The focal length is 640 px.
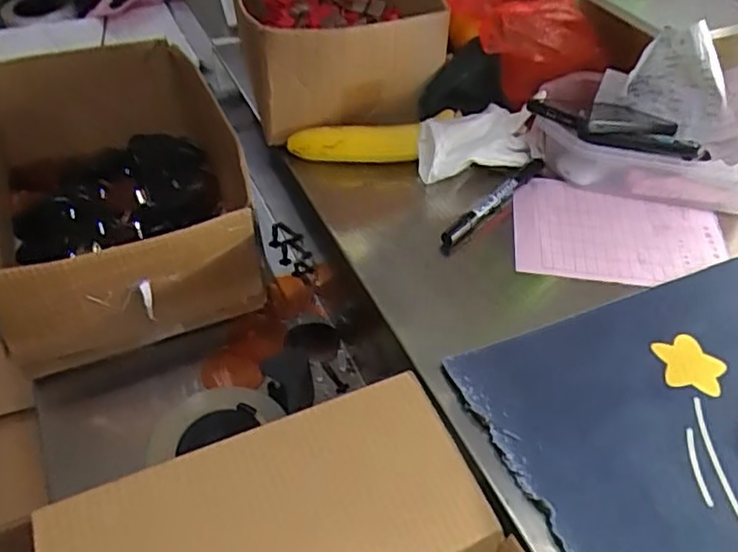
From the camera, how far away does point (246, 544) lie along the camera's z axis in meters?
0.42

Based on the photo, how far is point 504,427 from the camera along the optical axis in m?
0.46

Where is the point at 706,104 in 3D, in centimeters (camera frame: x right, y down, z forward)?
(33.0, -16.8, 60.5)

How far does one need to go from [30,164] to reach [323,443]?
64.4 cm

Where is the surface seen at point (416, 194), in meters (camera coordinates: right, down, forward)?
(0.051, -0.086, 0.671)

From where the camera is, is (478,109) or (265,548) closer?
(265,548)

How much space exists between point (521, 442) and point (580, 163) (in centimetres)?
31.3

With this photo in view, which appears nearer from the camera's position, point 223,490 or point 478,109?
point 223,490

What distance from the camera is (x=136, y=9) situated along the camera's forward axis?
1.17 meters

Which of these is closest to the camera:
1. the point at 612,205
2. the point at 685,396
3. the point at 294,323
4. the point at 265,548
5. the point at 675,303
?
the point at 265,548

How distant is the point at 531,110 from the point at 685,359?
287 millimetres

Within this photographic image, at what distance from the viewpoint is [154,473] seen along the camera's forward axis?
43.8 cm

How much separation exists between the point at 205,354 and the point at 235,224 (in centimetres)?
16.9

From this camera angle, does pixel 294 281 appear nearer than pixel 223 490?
No

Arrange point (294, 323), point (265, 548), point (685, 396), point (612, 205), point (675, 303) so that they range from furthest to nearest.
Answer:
1. point (294, 323)
2. point (612, 205)
3. point (675, 303)
4. point (685, 396)
5. point (265, 548)

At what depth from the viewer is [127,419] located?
640 millimetres

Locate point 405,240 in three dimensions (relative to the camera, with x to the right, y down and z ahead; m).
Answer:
(0.036, -0.034, 0.608)

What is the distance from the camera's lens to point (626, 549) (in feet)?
1.30

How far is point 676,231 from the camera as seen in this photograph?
1.988ft

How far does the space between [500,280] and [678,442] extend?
0.20 meters

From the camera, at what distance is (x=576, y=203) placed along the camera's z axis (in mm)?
639

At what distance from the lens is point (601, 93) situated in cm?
66.3

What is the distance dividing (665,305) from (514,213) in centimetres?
17.0
